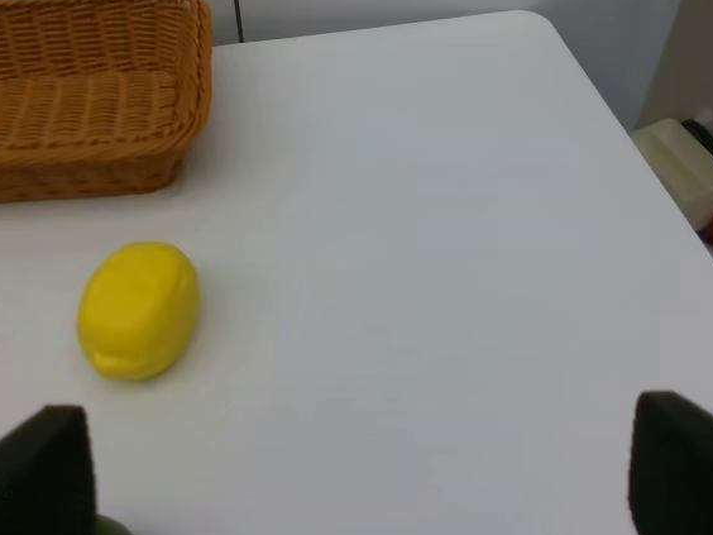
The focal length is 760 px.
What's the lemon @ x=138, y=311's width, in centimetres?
about 6.5 cm
